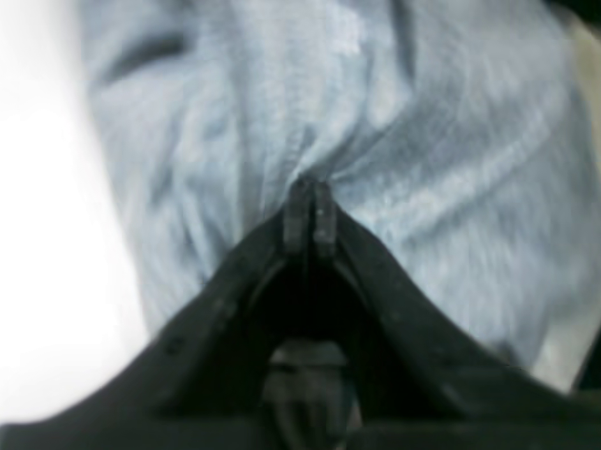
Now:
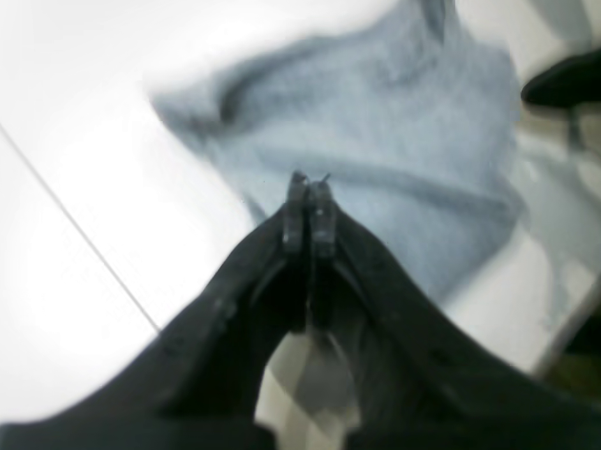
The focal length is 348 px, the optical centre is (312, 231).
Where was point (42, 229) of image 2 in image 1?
out of view
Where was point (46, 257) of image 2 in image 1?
out of view
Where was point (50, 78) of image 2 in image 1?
out of view
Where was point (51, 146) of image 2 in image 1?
out of view
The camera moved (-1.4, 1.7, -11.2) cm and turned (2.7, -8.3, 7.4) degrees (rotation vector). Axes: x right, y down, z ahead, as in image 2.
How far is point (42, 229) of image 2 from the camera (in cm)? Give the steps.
In image 1: out of view, so can't triangulate
Depth by eye ≈ 18.7 cm
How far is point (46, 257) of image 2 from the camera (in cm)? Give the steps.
In image 1: out of view, so can't triangulate
Depth by eye ≈ 18.4 cm
